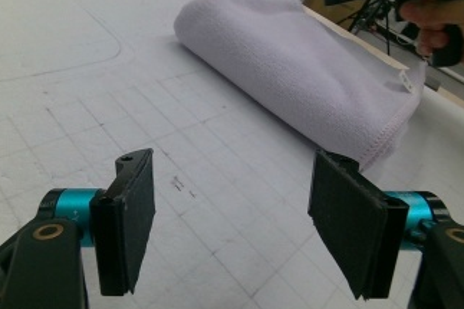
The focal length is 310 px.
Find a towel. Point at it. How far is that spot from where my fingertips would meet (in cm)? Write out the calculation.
Where the fingertips would meet: pixel (231, 175), depth ≈ 11.2 cm
Towel: pixel (300, 65), depth ≈ 21.7 cm
Ahead = object depth - fingertip depth = 21.7 - 11.2 = 10.5 cm
Right of the fingertips ≈ 5.9 cm
Down from the fingertips ≈ -7.1 cm
Distance = sqrt(ahead^2 + right^2 + down^2) = sqrt(10.5^2 + 5.9^2 + (-7.1)^2) = 14.0 cm
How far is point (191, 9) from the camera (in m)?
0.247
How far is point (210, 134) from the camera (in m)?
0.196
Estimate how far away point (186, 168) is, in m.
0.170
